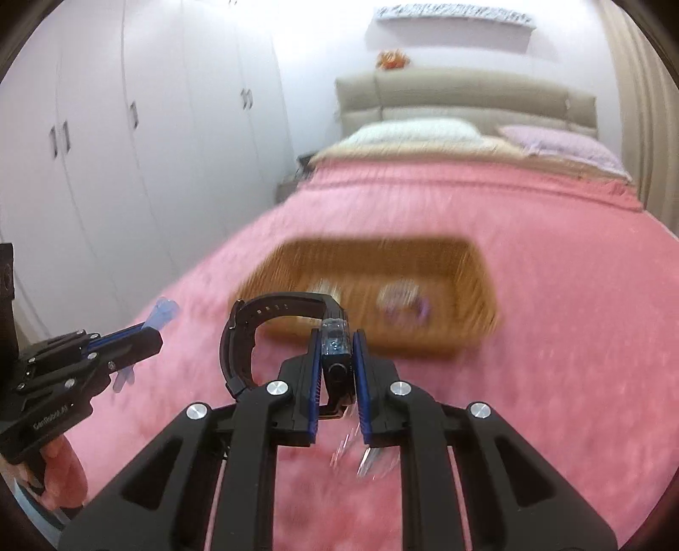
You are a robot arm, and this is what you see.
Of pixel (x=213, y=304) and pixel (x=152, y=173), which one is farther from the camera?
Pixel (x=152, y=173).
Depth to the point located at (x=165, y=311), please. [centimetres] Roughly is fine.
Approx. 14 centimetres.
which is nearer, the wicker basket located at (x=480, y=288) or the black watch located at (x=271, y=304)
The black watch.
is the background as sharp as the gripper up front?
no, background is blurrier
Give me the direct distance from the point located at (x=165, y=311) to the wicker basket located at (x=480, y=288). [centimetres] Roughly is fine.
Approx. 28 centimetres.
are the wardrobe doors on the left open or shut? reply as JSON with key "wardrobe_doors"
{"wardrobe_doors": "shut"}
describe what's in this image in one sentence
A gripper holds a black watch over a bed with a pink cover, with a brown basket holding a few small items on the bed, a second gripper at the left and white wardrobes behind it.
